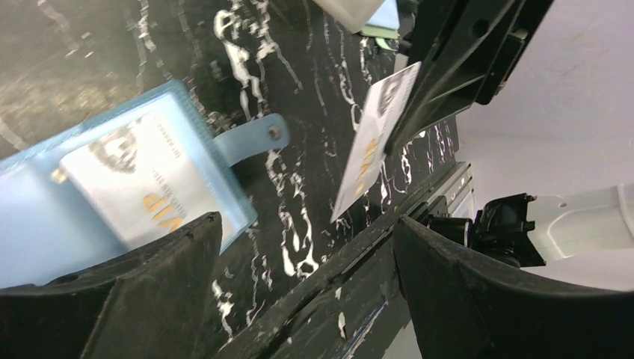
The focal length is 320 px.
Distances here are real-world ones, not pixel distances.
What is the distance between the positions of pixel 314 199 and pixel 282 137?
0.337 ft

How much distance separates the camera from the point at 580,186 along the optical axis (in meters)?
0.586

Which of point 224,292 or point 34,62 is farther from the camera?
point 224,292

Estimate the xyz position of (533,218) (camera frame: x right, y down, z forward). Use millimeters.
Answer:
(259, 41, 373)

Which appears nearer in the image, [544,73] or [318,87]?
[318,87]

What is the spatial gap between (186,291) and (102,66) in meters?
0.126

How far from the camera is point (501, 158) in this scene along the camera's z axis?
64.9 centimetres

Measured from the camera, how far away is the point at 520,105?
0.598 meters

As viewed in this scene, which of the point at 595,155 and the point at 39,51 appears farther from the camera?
the point at 595,155

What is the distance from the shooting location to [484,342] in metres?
0.073

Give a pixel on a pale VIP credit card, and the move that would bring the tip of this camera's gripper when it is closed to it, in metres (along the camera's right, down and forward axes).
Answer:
[149, 183], offset (-0.083, -0.017, 0.020)

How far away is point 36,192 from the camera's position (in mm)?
133

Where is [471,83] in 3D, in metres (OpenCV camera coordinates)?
(0.105, -0.065, 0.209)

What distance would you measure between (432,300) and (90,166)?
0.156m

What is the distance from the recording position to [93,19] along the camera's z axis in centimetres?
15.9

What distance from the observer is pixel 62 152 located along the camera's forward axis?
14.2cm

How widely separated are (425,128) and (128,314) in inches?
7.55

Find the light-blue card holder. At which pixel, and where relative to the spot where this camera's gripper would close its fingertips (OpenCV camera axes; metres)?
(45,225), offset (-0.110, 0.000, -0.014)

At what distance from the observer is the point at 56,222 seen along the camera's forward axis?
138mm
